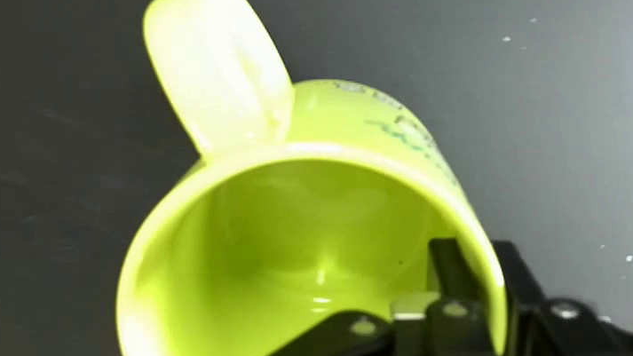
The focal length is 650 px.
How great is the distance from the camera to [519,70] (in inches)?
10.91

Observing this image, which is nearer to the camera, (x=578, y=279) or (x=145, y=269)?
(x=145, y=269)

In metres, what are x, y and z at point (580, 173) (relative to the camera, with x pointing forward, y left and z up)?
(0.288, -0.119, 0.002)

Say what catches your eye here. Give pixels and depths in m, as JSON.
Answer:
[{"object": "lime-green mug", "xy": [289, 232], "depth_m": 0.217}]

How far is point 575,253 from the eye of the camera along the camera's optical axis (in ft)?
0.982

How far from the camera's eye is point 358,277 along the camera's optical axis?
21.7 centimetres

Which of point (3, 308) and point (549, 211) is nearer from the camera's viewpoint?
point (549, 211)

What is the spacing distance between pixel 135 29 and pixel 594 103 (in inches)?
7.81

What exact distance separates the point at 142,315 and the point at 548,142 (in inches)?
8.02

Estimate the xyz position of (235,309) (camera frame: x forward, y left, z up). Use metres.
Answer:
(0.196, 0.024, -0.040)

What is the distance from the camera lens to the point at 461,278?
5.63 inches

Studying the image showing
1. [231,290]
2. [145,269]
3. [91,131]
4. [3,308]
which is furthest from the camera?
[3,308]

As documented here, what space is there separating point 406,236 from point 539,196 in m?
0.108

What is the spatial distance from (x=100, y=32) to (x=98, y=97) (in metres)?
0.027

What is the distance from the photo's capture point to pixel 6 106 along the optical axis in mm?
293

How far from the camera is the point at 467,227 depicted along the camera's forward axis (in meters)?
0.132

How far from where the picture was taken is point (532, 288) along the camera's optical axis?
0.449 feet

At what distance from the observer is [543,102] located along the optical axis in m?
0.280
